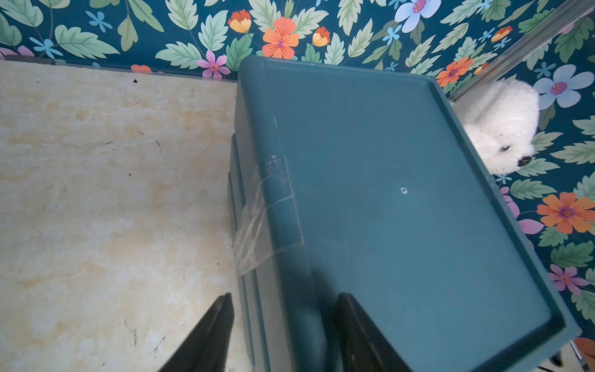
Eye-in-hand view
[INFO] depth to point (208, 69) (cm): 41.7
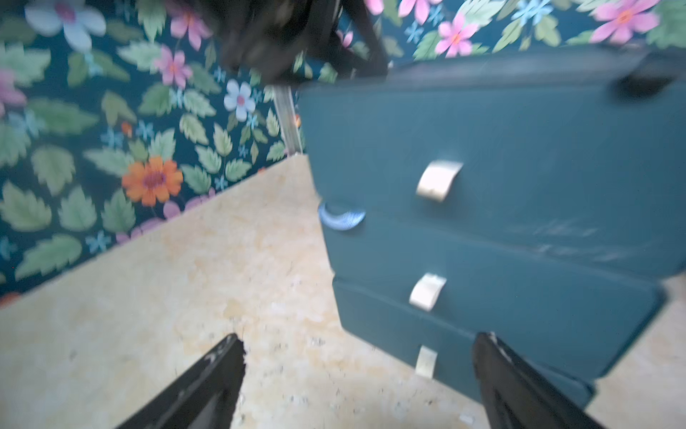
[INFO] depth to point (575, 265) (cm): 11.1
